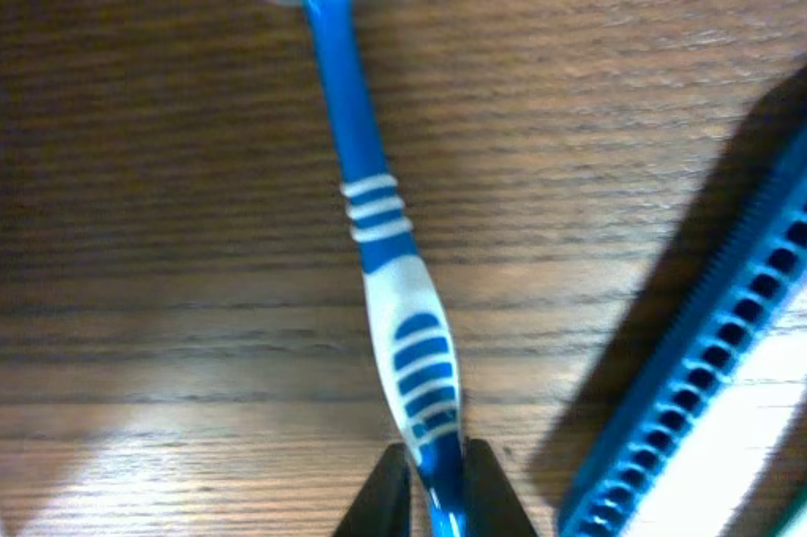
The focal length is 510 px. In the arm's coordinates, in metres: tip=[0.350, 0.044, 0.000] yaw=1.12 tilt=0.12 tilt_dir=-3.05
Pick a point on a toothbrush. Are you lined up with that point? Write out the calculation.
Toothbrush: at (412, 338)
Going straight down, the gripper lands at: (422, 467)
Offset right in the picture ≈ -0.002 m
Offset up in the picture ≈ 0.026 m
Picture right, in the arm's axes = (cos(yaw), sin(yaw)) = (cos(1.12), sin(1.12)) = (0.436, 0.900)
Picture up, in the arm's axes = (-sin(yaw), cos(yaw)) = (-0.900, 0.436)
Move = offset right * picture right + offset up * picture up = -0.002 * (0.436, 0.900) + 0.026 * (-0.900, 0.436) = (-0.024, 0.010) m
New position = tip + move = (0.350, 0.044) + (-0.024, 0.010) = (0.326, 0.054) m
Distance to move = sqrt((-0.024)^2 + 0.010^2) = 0.026 m
Lined up (within 0.02 m)? 0.026 >= 0.02, so no
